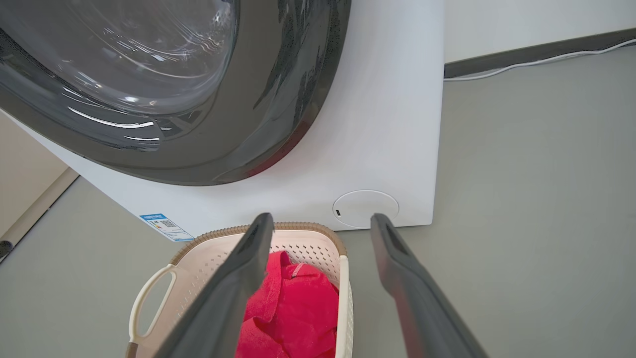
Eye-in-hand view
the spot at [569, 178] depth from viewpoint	16.8 inches.
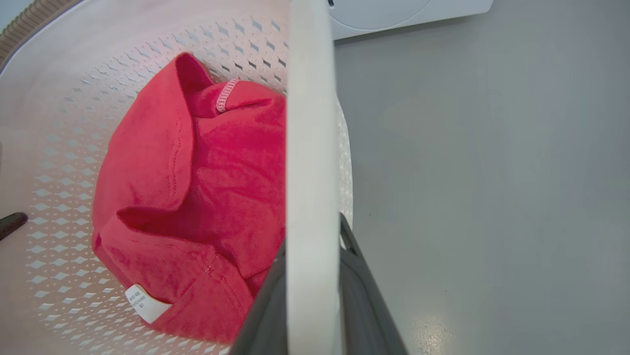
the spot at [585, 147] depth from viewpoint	5.7 inches.
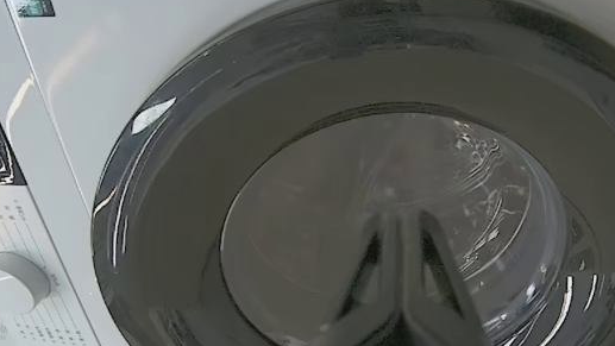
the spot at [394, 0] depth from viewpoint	13.5 inches.
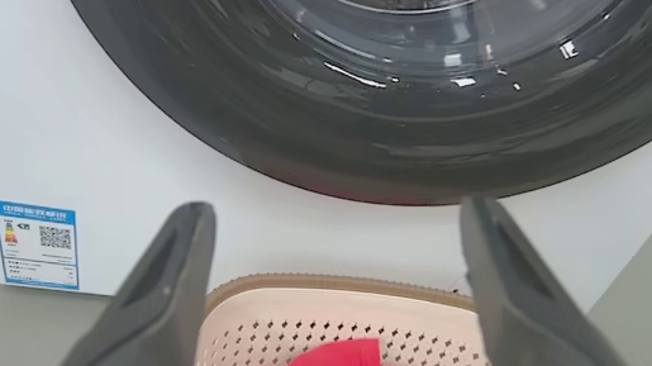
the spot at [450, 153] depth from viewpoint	18.2 inches.
